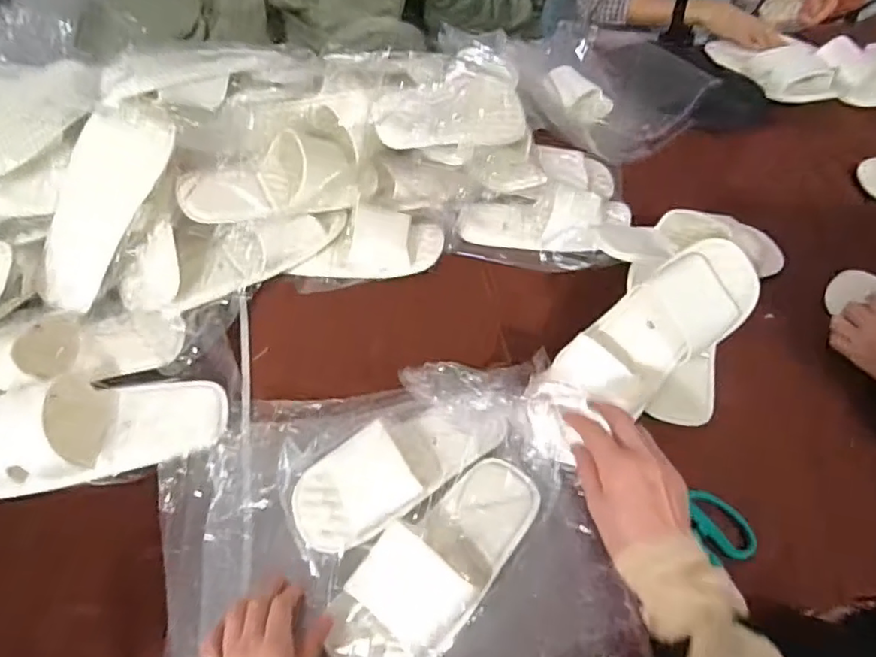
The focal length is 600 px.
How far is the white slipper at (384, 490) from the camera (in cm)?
59.0
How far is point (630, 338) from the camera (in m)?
0.614
